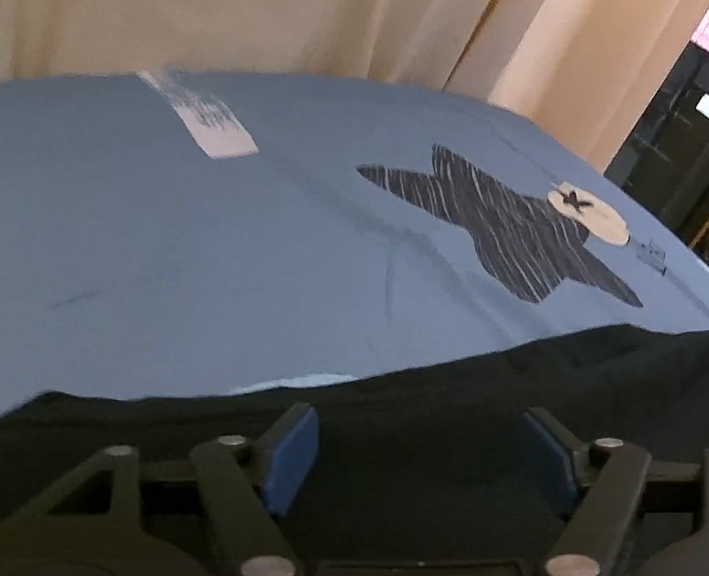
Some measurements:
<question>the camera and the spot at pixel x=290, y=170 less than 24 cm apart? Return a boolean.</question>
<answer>false</answer>
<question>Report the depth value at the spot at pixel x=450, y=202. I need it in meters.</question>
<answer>0.380 m</answer>
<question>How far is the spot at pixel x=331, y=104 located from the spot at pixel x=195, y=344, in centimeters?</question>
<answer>32.3 cm</answer>
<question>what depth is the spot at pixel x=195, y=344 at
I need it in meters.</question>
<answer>0.210 m</answer>
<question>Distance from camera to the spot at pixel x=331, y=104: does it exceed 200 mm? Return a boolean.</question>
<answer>true</answer>
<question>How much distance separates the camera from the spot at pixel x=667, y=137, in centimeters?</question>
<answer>143.5 cm</answer>
